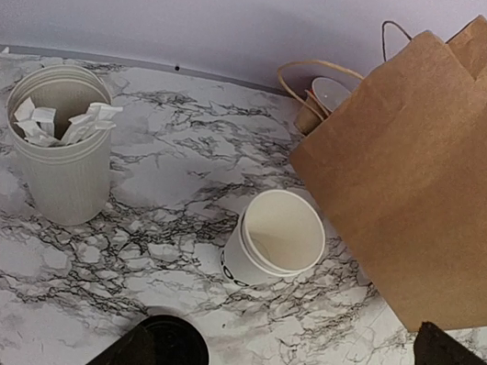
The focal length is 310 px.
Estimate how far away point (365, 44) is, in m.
0.577
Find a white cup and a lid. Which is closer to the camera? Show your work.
White cup: at (277, 238), depth: about 37.2 cm
Lid: at (181, 355), depth: about 29.5 cm
Depths: 29.5 < 37.2
Closer to the camera: lid
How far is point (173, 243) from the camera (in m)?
0.367
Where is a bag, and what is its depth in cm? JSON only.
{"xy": [426, 171], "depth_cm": 30.3}
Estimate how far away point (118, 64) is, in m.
0.469
